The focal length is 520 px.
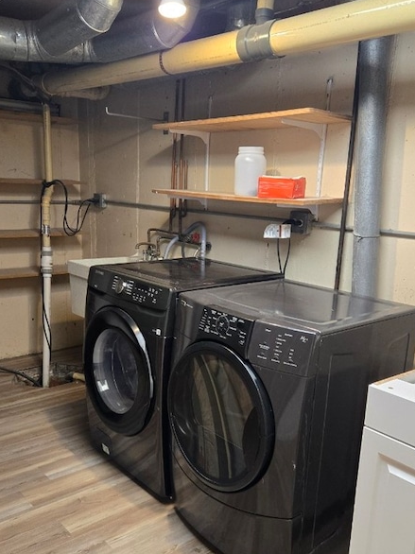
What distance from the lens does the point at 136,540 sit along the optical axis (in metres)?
2.04

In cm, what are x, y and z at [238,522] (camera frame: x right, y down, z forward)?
(12, 91, 186)

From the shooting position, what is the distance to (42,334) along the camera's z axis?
168 inches

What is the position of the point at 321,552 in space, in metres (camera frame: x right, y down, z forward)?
(0.42, 1.02, 1.84)

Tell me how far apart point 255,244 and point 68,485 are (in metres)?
1.60

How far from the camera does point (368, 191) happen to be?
7.39 ft

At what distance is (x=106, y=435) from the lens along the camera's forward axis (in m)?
2.59

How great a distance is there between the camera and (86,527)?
2.12 m

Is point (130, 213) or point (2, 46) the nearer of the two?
point (2, 46)

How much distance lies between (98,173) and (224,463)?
2.91m

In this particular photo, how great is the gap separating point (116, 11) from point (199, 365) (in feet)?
5.17

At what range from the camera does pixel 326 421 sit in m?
1.70

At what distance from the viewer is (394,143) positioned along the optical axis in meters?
2.28

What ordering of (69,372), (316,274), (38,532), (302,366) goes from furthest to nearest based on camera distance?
1. (69,372)
2. (316,274)
3. (38,532)
4. (302,366)

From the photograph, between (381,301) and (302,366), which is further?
(381,301)

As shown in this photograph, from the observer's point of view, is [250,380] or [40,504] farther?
[40,504]

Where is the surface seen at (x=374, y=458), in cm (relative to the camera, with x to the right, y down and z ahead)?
(49, 53, 149)

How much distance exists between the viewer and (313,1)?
99.6 inches

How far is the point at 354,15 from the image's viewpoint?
1.88 m

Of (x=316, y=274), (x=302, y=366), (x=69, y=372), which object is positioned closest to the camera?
(x=302, y=366)

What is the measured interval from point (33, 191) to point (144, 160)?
105cm

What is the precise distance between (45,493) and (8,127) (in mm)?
2787

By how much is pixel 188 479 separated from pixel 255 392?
627 millimetres
